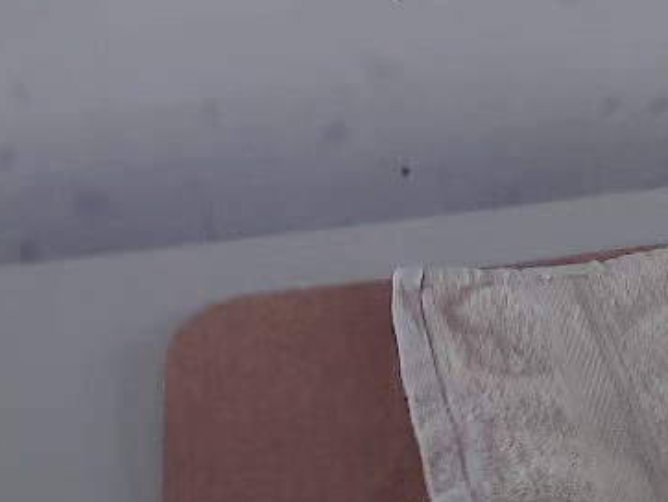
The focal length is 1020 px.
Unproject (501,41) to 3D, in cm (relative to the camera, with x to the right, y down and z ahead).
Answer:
(12.7, -15.8, 75.2)

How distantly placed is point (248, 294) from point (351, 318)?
0.049 metres

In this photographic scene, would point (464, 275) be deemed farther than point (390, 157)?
No

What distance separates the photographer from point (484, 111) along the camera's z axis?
784 mm

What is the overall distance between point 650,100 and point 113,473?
580 millimetres

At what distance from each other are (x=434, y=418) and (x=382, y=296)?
0.081m

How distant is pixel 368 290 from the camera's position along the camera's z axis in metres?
0.452

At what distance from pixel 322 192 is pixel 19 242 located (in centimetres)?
25.2

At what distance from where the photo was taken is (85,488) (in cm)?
36.8

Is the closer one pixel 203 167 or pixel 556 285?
pixel 556 285

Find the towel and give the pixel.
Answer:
[536,454]

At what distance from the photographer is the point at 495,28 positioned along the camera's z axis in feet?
2.445

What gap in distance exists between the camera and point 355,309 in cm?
44.2

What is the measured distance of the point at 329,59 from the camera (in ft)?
2.452

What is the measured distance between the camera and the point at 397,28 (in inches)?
29.06

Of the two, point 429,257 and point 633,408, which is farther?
point 429,257

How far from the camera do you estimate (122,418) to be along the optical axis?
0.398m

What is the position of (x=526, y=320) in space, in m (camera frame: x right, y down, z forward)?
(0.081, 0.029, 0.422)
